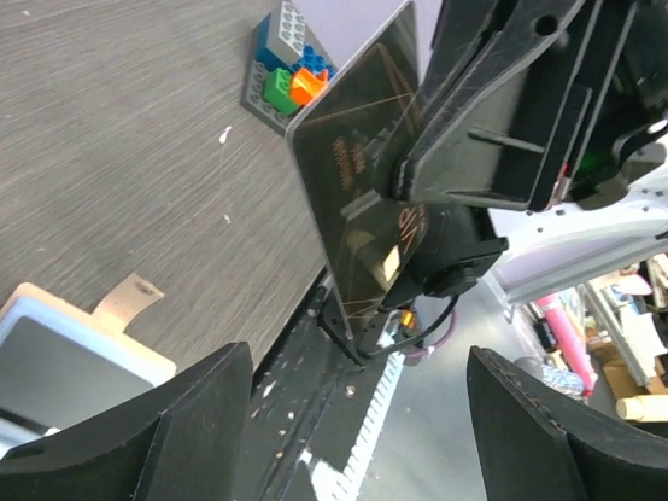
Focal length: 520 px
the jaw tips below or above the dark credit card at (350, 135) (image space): below
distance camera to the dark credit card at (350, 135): 12 cm
